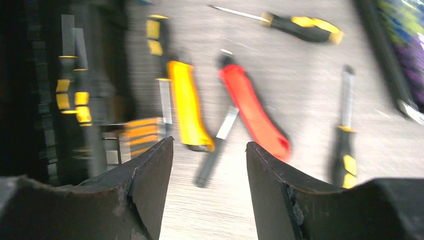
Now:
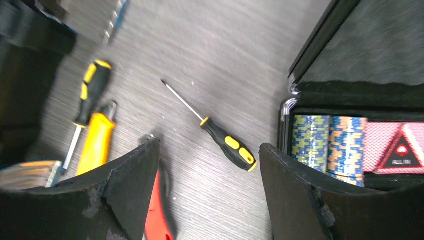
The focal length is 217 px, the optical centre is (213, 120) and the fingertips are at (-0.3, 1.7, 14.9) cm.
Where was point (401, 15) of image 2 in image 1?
out of view
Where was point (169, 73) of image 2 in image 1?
out of view
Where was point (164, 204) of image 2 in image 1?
[265, 113]
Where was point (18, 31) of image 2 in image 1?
out of view
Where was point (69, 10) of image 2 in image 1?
out of view
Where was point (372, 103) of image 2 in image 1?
out of view
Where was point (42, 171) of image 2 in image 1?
[149, 129]
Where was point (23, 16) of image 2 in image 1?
out of view
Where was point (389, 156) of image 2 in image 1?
out of view
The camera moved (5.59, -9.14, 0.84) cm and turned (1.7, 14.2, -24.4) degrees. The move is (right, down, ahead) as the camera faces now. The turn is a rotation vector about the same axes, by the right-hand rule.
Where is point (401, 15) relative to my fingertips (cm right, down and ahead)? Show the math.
Same point in image 1: out of view, so can't triangulate
Estimated depth ~ 14.5 cm
Right of the camera ~ 12.7 cm
Down from the camera ~ -7.1 cm
From the fingertips = (right, down, depth) - fingertips = (12.7, -7.1, 14.5) - (-0.3, 1.7, 14.9) = (13.0, -8.8, -0.4) cm
Between the fingers? no
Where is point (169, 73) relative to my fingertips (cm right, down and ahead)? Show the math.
Same point in image 1: out of view, so can't triangulate
Estimated depth ~ 27.7 cm
Right of the camera = (x - centre x) * depth / focal length = (169 - 213) * 27.7 / 217 = -5.6 cm
Down from the camera = (y - centre y) * depth / focal length = (73 - 120) * 27.7 / 217 = -6.0 cm
From the fingertips = (right, down, depth) - fingertips = (-5.6, -6.0, 27.7) - (-0.3, 1.7, 14.9) = (-5.3, -7.7, 12.8) cm
Between the fingers? no
